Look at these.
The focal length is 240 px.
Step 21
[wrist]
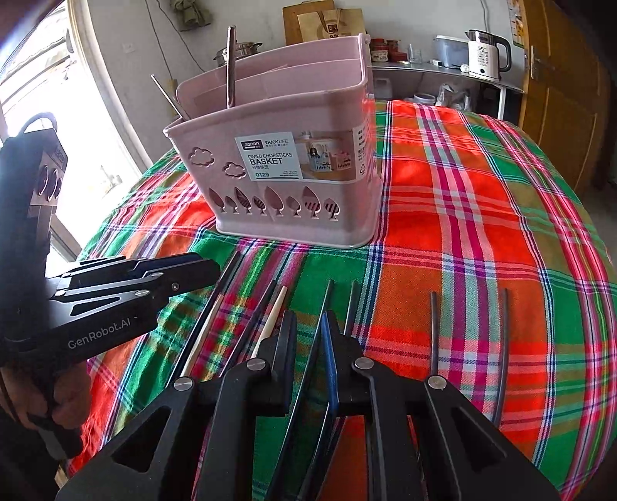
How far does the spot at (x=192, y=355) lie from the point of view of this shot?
137 mm
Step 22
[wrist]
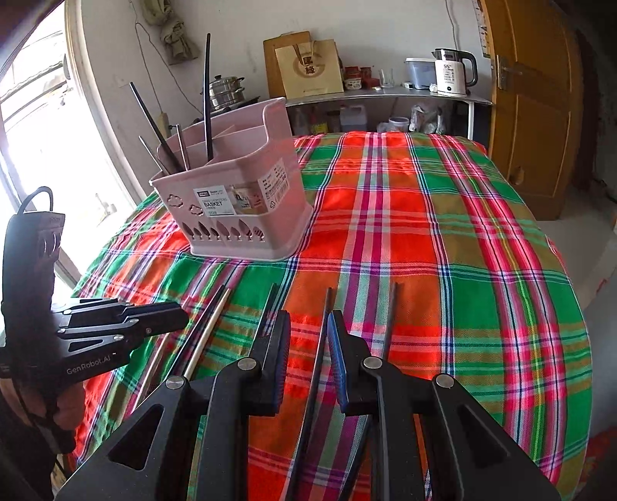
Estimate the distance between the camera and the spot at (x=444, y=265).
181 mm
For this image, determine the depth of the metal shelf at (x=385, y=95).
807 mm
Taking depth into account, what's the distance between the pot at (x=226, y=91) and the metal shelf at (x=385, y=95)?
878 mm
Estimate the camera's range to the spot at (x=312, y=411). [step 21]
107 mm
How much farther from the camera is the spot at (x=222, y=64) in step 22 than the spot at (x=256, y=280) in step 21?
982 mm
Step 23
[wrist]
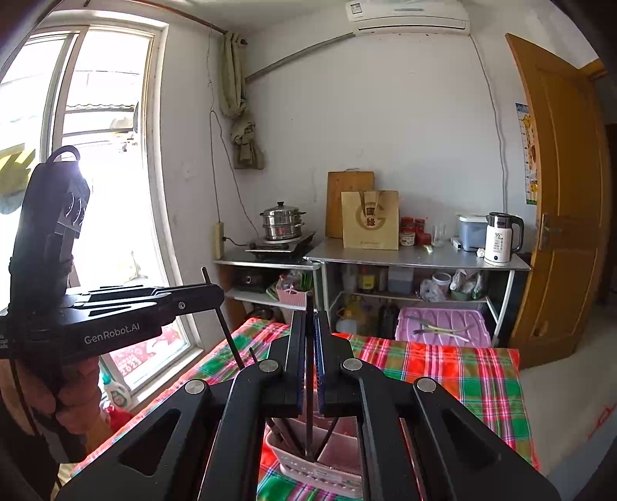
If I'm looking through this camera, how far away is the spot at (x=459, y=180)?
1180 mm
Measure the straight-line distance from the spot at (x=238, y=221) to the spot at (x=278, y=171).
463 mm
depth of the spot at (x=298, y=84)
1369 mm
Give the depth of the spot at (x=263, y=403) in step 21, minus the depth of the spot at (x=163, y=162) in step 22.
-160 mm
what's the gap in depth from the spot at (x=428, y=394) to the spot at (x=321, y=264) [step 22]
151 mm
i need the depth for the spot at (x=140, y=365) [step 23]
1197 mm
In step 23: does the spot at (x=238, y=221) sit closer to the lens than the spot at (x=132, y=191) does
yes
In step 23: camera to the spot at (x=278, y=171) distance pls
1645 mm
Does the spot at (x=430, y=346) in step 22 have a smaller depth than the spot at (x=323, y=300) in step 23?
yes
